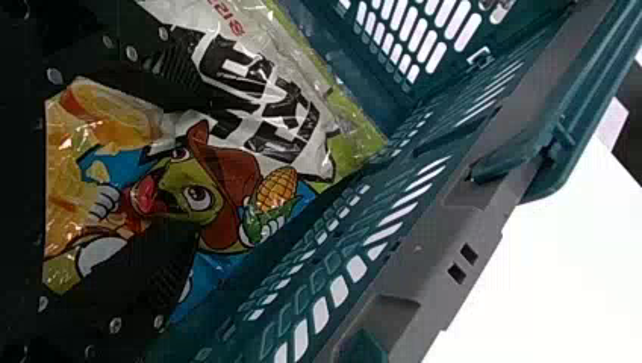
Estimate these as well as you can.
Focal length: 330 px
The image puts pixel [620, 212] at a depth of thirteen inches.
From where the picture was taken, pixel [583, 204] is about twelve inches away.
From where the picture was taken, pixel [570, 295] is about eleven inches away.
The z-distance from the camera to pixel [618, 235] is twelve inches.
From the camera, pixel [609, 201] is more distant than pixel [503, 280] by two inches.
The distance between the lens and pixel [526, 307] is ten inches.
